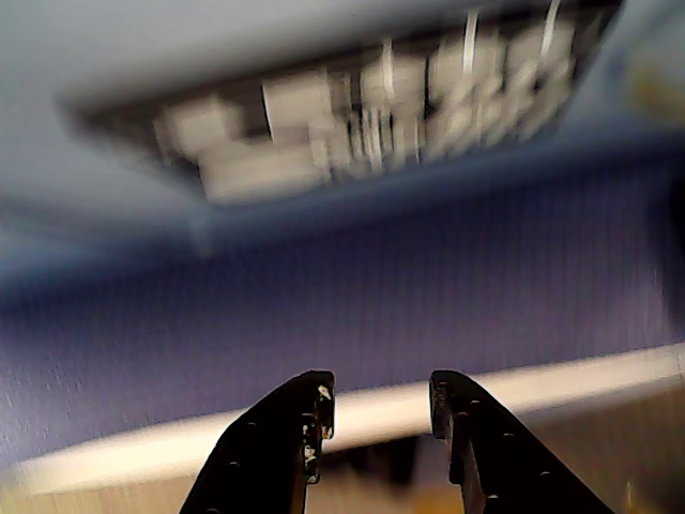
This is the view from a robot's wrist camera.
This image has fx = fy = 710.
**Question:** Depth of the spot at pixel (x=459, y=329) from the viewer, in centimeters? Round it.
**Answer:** Around 39cm

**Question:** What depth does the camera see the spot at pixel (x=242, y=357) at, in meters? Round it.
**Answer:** Around 0.40m

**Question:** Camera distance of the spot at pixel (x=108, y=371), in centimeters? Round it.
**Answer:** Around 40cm

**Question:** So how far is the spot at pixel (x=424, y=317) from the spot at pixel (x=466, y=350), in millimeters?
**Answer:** Around 30mm

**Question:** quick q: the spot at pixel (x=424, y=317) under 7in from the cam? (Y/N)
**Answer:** N

